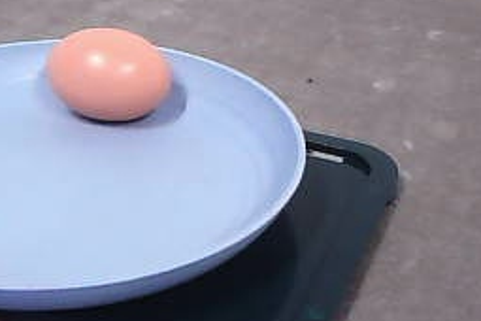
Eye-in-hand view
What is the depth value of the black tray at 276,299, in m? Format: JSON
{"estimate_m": 0.311}
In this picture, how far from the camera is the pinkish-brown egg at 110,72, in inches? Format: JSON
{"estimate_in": 15.1}
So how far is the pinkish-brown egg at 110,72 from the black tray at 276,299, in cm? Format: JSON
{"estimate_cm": 13.6}
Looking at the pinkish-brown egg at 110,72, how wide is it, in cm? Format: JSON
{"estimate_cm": 5.6}
